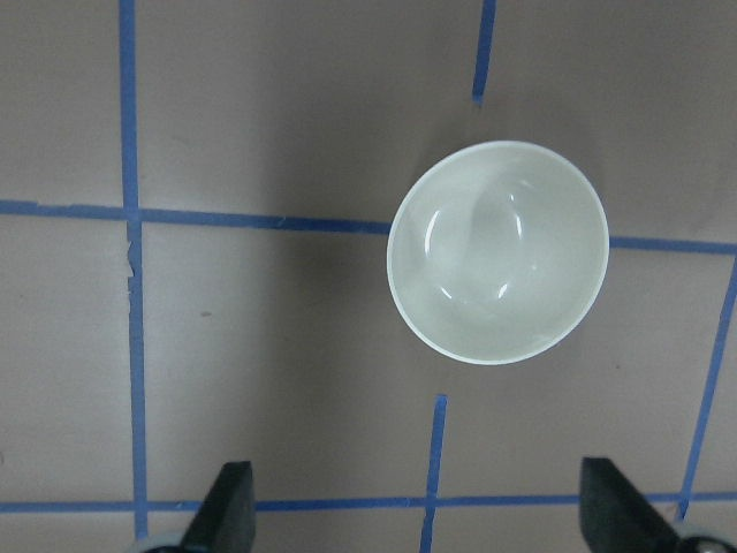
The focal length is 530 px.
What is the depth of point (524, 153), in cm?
38.9
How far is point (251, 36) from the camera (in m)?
0.39
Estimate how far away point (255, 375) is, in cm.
45.4
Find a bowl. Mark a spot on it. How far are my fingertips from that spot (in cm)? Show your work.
Where the fingertips would meet: pixel (412, 469), depth ≈ 16.0 cm
Bowl: pixel (498, 250), depth ≈ 44.8 cm
Forward = object depth − fingertip depth = 44.8 − 16.0 = 28.8 cm
Right of the fingertips ≈ 9.3 cm
Down from the fingertips ≈ -8.0 cm
Total distance = √(forward² + right² + down²) = √(28.8² + 9.3² + (-8.0)²) = 31.3 cm
